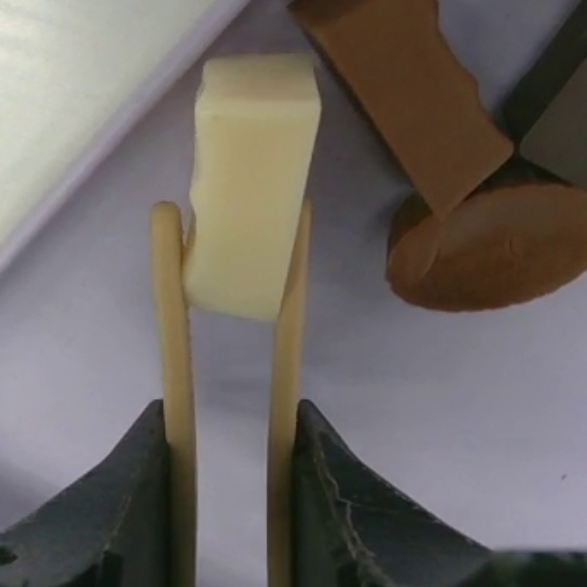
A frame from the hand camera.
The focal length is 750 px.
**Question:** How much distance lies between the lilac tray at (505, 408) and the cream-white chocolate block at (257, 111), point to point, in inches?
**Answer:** 4.2

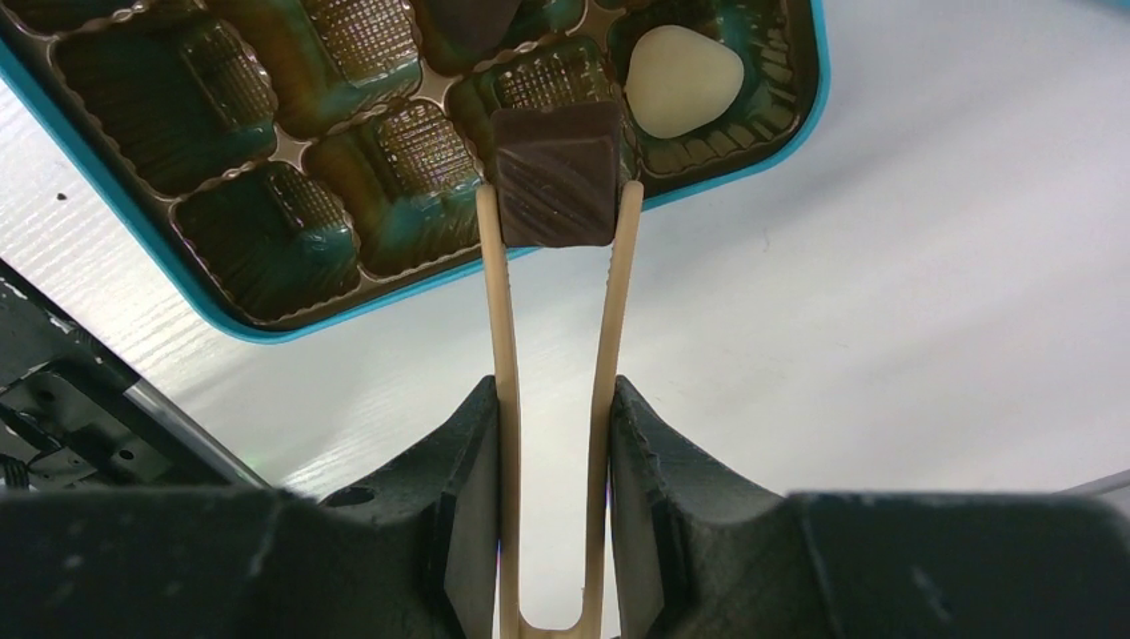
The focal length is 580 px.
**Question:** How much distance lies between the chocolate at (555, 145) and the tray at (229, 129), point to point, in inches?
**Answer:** 5.3

